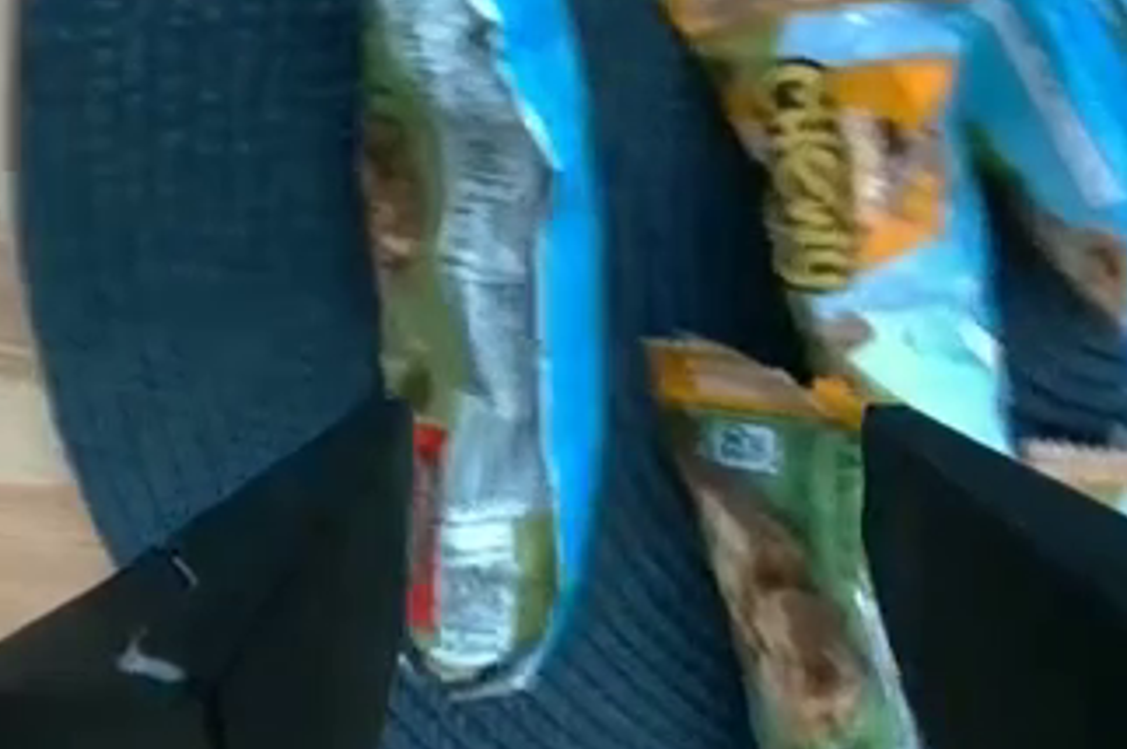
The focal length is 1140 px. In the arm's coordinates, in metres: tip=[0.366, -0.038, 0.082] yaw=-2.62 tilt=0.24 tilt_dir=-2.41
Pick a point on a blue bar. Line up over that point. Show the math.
Blue bar: pixel (474, 278)
Going straight down, the gripper lands at: (534, 297)
Error right in the picture: about -0.008 m
Error up in the picture: about 0.002 m
Picture right, in the arm's axes = (cos(yaw), sin(yaw)) = (cos(-2.62), sin(-2.62)) = (-0.867, -0.498)
Picture up, in the arm's axes = (-sin(yaw), cos(yaw)) = (0.498, -0.867)
Move = error right * picture right + error up * picture up = -0.008 * (-0.867, -0.498) + 0.002 * (0.498, -0.867) = (0.008, 0.002) m
Goal = tip + move = (0.366, -0.038) + (0.008, 0.002) = (0.374, -0.036) m
Length of the move = sqrt(0.008^2 + 0.002^2) = 0.008 m
Lined up already (within 0.02 m)? 0.008 < 0.02, so yes
